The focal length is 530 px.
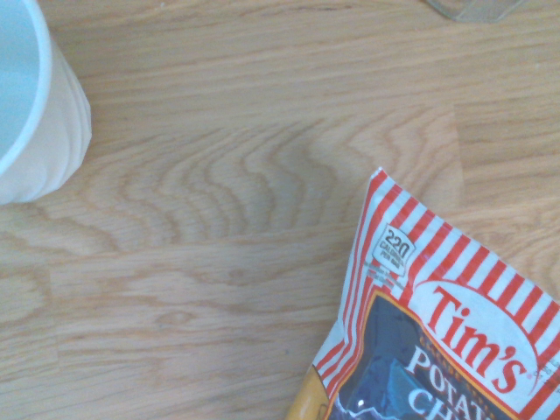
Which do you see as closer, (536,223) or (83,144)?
(83,144)

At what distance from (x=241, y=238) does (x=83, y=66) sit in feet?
0.346

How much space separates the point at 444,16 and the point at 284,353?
0.180 meters

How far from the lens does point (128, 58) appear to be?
243 mm

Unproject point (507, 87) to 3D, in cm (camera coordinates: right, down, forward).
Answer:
(11.3, -6.1, 26.4)

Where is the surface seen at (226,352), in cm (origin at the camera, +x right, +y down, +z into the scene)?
(-2.4, 6.4, 24.2)

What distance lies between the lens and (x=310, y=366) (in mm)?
241

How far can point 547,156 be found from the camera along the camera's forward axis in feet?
0.868

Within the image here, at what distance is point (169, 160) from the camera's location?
243 millimetres

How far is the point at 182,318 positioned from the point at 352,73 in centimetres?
14.0

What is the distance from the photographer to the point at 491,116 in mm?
262

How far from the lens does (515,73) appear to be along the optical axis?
0.265 meters

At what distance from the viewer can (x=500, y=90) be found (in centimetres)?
26.4

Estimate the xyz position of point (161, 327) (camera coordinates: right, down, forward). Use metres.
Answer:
(-0.053, 0.052, 0.239)

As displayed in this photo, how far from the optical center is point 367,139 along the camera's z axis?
0.254 m

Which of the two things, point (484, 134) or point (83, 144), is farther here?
point (484, 134)

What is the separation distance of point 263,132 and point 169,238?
0.216 feet

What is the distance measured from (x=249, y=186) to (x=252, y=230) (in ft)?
0.067

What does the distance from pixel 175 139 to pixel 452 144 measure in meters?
0.133

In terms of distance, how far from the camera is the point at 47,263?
0.771ft
